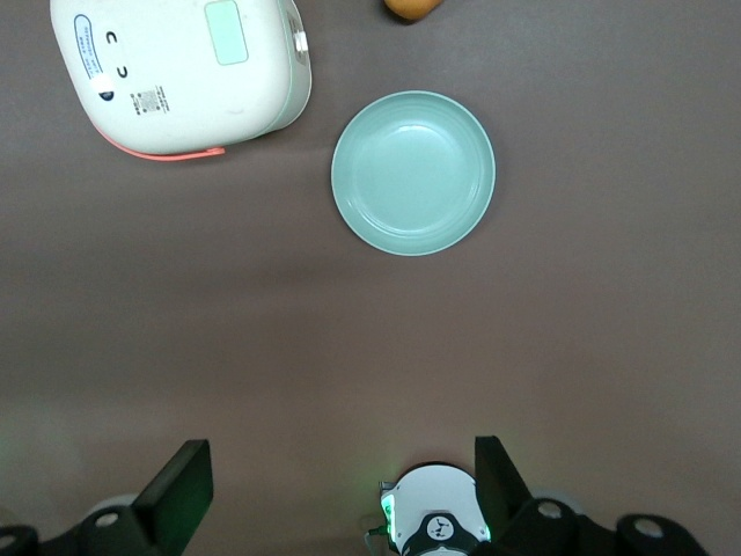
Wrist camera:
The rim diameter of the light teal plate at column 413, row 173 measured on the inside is 7.3 in.
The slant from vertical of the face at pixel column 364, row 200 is 83°.
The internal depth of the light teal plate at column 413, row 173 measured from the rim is 0.5 in.
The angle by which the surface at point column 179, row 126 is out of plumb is 66°.
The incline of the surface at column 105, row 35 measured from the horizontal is 2°.
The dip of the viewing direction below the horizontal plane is 70°.
